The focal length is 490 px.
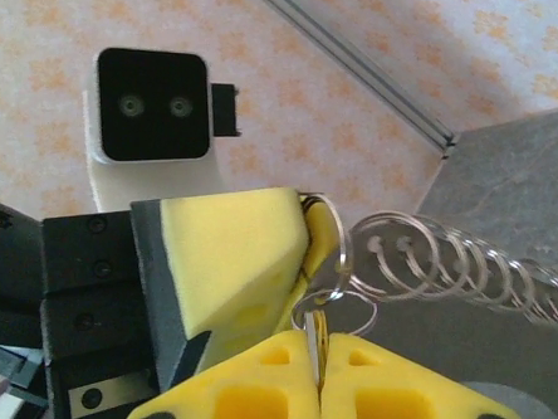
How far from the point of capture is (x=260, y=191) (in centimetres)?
11.5

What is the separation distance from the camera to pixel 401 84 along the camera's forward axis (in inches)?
33.88

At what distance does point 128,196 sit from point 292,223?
0.090 meters

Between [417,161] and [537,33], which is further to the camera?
[417,161]

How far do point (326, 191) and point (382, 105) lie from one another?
0.197 metres

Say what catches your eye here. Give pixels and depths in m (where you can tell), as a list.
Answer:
- keyring (461, 261)
- thin silvery blade (314, 344): 0.086 m

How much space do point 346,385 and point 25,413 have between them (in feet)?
0.842

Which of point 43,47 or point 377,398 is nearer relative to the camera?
point 377,398

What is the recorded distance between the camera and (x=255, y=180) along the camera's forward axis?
828mm

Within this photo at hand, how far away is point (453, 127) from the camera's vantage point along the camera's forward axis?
0.884 metres

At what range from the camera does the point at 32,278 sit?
0.227 m

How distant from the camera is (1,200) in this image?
72.5 cm

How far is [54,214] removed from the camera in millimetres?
746

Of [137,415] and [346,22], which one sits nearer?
[137,415]

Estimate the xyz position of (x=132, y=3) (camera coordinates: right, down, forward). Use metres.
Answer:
(-0.227, -0.321, 0.763)

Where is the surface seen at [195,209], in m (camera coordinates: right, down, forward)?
(-0.020, 0.000, 0.121)

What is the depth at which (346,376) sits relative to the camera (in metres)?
0.074

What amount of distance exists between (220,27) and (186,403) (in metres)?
0.807
